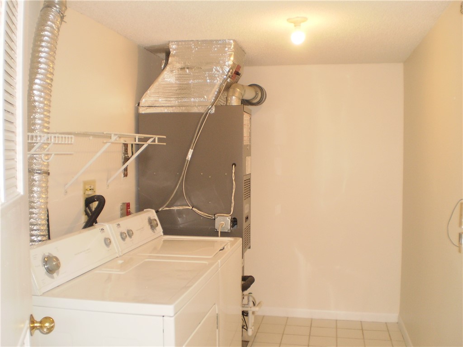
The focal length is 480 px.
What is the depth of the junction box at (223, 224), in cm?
320.0
